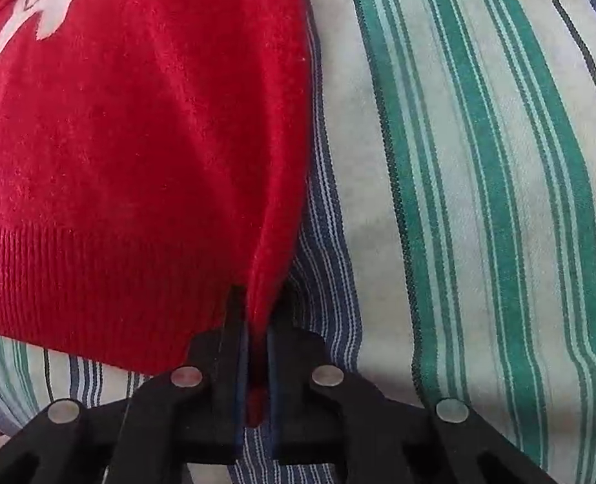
Input: Is the distance from the camera to the point at (126, 219) greater than the distance to the point at (516, 151)?
Output: Yep.
Input: How far away from the viewer does the point at (219, 110) sit?
Output: 4.2 inches.
Input: Let me know the depth of the point at (487, 407).
Output: 3.1 inches.
Input: How far away does the point at (67, 162) sit from the point where this was shot?
Output: 4.9 inches.
Input: Please tell me the depth of the point at (288, 164) as seen from the camera.
Output: 3.9 inches.
